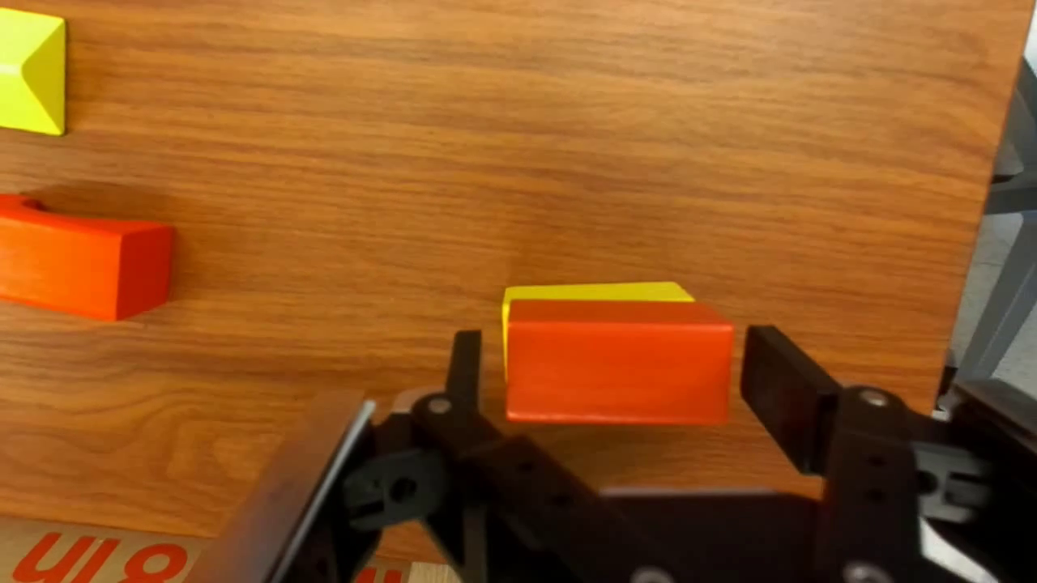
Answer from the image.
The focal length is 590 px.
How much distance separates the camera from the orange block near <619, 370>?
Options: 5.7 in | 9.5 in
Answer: 5.7 in
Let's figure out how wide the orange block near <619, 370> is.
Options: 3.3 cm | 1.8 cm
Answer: 3.3 cm
